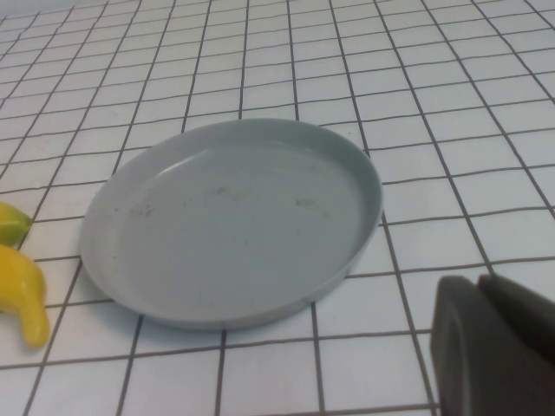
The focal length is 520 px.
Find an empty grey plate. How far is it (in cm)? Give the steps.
Location: (234, 222)
Endpoints: (79, 245), (382, 205)
Apparent span = √((382 - 79)² + (245 - 205)²) = 306 px
Real span ≈ 19.7 cm
Distance from the camera = focal length × real span / apparent span = 520 × 19.7 / 306 = 33.5 cm
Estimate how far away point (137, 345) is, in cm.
30.4
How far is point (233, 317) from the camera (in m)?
0.285
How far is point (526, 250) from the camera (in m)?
0.320
